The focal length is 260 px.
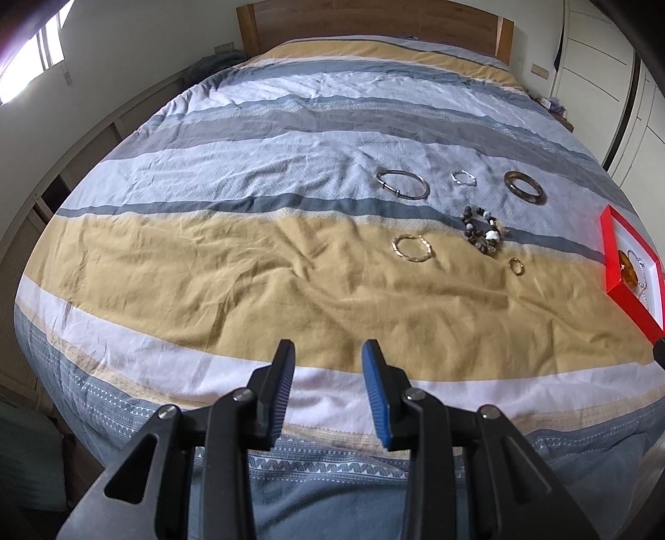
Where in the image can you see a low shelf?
[50, 187]

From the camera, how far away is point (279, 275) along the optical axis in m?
0.23

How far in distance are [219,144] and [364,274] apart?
0.39 m

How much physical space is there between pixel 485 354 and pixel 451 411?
14.3 centimetres

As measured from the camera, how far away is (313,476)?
12.5 cm

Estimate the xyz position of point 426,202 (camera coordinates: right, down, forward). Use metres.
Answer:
(0.117, -0.094, 0.284)

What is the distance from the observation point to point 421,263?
0.23m

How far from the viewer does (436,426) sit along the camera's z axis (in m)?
0.06

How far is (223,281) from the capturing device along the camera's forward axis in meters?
0.24

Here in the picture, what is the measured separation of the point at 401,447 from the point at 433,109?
25.71 inches

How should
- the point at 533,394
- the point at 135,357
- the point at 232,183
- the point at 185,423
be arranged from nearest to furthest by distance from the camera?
the point at 185,423, the point at 533,394, the point at 135,357, the point at 232,183

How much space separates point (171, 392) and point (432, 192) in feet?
1.19

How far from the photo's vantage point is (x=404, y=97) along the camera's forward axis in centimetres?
51.8

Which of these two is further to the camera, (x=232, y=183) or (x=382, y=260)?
(x=232, y=183)

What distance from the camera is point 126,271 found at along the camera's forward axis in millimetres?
253

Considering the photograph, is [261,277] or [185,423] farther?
[261,277]

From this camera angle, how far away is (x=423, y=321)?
0.655 ft

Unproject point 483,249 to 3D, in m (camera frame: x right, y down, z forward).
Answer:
(0.170, -0.034, 0.244)
